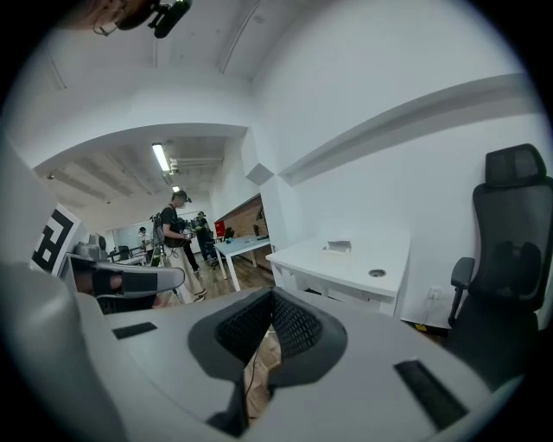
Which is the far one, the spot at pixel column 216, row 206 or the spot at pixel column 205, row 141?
the spot at pixel column 216, row 206

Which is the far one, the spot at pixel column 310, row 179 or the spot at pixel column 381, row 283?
the spot at pixel column 310, row 179

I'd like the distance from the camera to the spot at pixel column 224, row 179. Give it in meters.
3.30 m

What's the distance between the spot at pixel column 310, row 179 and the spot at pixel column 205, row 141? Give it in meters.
2.77 m

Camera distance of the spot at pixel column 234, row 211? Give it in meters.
3.29 m

